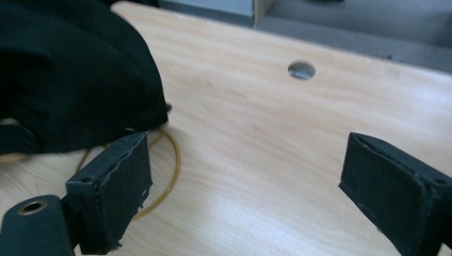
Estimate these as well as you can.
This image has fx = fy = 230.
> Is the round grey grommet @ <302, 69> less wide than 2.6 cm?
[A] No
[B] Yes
A
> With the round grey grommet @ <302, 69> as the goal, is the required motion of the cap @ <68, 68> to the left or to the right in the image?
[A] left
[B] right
B
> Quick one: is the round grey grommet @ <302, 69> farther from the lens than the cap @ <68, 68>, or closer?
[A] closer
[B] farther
B
